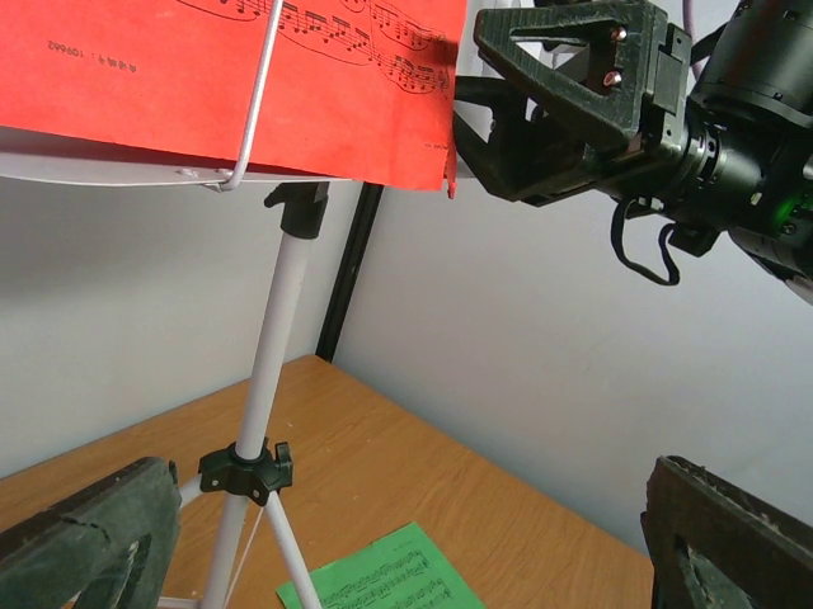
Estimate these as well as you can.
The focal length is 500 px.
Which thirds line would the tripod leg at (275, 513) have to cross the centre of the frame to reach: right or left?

right

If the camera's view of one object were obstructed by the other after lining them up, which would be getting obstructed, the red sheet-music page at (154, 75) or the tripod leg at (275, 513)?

the tripod leg

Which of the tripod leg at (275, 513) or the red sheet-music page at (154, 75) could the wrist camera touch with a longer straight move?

the tripod leg

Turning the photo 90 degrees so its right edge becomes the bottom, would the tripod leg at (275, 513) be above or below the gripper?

above

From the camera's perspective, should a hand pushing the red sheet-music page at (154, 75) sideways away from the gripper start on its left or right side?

right

